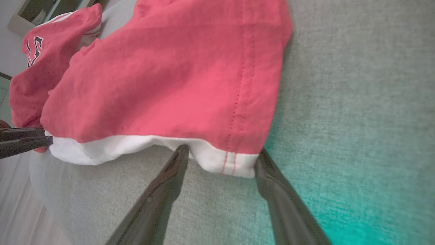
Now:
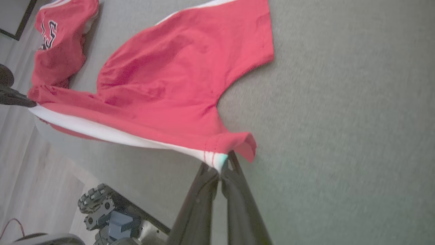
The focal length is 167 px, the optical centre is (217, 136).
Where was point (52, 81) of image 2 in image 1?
[30, 115]
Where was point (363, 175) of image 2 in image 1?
out of view
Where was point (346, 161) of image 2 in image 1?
out of view
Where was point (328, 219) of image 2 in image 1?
out of view
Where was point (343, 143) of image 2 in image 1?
out of view
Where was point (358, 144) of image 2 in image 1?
out of view
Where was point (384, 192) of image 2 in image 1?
out of view
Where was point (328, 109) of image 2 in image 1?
out of view
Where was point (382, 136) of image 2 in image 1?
out of view
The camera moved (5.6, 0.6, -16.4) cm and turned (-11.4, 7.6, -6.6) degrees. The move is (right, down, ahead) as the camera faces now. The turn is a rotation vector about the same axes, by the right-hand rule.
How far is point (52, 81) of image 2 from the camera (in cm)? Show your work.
Same point in image 1: (30, 115)
Lens distortion: too large to triangulate
Estimated depth: about 35.8 cm
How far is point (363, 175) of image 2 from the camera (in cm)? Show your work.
Same point in image 1: out of view, so can't triangulate
Estimated depth: about 18.8 cm
